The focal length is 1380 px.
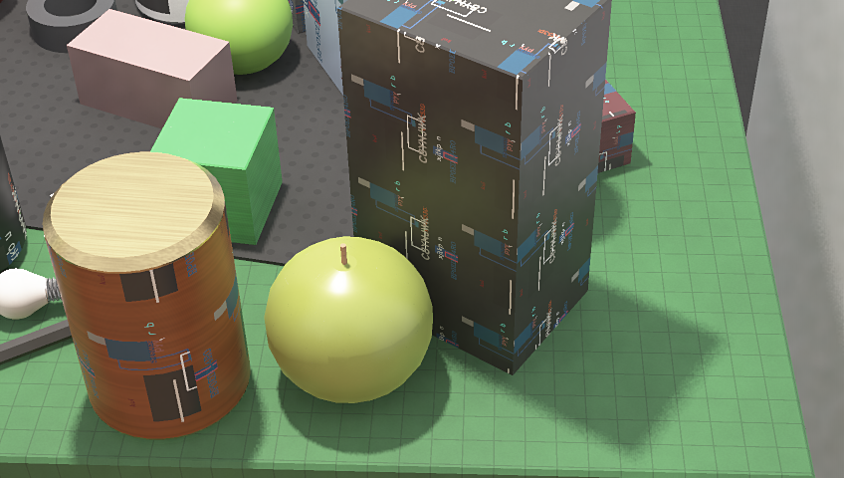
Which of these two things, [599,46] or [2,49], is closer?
[599,46]

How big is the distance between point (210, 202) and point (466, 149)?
0.107 metres

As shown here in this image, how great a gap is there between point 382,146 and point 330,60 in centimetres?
21.3

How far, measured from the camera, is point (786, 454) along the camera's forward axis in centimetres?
60.0

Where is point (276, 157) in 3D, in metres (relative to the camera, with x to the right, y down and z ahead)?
(-0.076, -0.042, 0.722)

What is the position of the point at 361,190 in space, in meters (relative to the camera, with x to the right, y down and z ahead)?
(-0.027, -0.022, 0.625)

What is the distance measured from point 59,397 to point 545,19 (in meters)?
0.280

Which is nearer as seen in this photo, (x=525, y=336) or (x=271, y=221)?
(x=525, y=336)

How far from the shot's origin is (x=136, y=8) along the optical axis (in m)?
0.871

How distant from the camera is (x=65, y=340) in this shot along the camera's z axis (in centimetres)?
65.8

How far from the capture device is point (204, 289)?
56.5 cm

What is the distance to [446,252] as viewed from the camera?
61.3 centimetres

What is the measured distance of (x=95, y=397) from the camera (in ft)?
1.991

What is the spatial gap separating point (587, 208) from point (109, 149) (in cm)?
28.3

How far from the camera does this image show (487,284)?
0.609m

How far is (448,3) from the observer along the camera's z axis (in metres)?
0.564

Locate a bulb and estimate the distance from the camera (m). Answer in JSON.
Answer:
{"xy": [25, 293], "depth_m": 0.657}

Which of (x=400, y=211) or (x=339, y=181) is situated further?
(x=339, y=181)
